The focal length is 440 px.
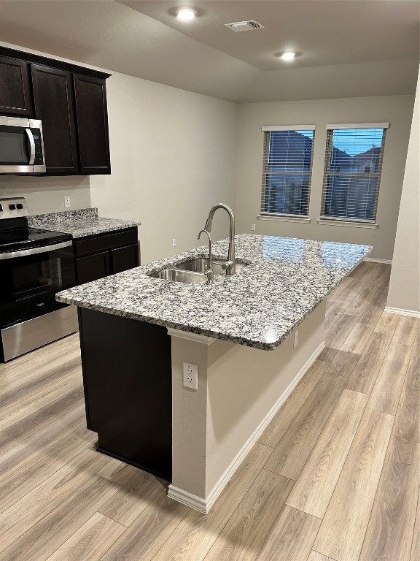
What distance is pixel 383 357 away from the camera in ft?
11.2

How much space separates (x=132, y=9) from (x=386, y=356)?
3454 mm

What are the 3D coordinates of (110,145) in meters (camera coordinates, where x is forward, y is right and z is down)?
(4.80, -1.10, -1.48)

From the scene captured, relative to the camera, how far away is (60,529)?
1799mm

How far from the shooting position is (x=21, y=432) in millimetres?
2447

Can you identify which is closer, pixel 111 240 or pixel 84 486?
pixel 84 486

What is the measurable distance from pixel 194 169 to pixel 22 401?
4372 millimetres

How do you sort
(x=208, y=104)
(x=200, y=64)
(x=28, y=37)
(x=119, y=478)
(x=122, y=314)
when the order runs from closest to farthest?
(x=122, y=314)
(x=119, y=478)
(x=28, y=37)
(x=200, y=64)
(x=208, y=104)

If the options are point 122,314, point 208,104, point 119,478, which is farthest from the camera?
point 208,104

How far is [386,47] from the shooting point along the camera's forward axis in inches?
182

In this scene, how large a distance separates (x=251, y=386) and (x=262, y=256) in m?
0.91

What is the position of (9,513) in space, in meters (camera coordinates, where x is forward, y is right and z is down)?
(1.88, -0.87, 1.00)

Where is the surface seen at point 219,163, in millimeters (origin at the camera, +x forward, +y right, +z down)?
(6918, 156, -1859)

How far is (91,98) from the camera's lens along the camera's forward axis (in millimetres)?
3916

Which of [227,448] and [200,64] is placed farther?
[200,64]

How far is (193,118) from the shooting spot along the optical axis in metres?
6.08

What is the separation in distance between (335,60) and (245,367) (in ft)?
15.2

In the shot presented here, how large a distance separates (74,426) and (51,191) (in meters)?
2.44

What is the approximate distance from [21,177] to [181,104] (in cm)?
278

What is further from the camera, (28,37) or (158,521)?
(28,37)

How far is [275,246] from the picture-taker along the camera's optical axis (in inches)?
124

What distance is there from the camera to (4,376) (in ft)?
10.0

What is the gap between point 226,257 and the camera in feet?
9.07
